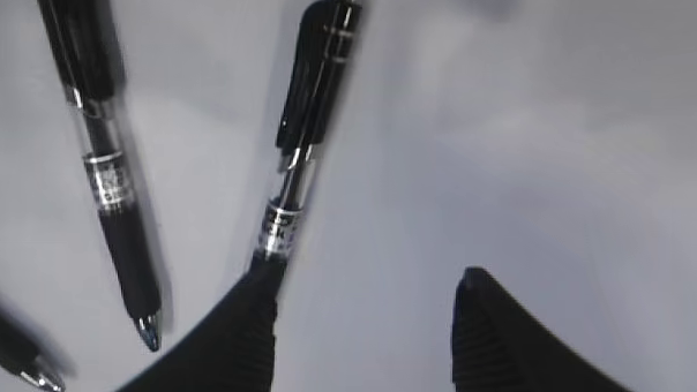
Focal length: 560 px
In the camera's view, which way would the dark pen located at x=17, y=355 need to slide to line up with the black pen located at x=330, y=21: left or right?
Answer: right
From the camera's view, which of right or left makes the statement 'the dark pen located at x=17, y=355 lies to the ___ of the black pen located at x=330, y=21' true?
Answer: left
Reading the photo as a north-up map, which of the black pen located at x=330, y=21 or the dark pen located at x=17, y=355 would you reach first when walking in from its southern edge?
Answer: the dark pen
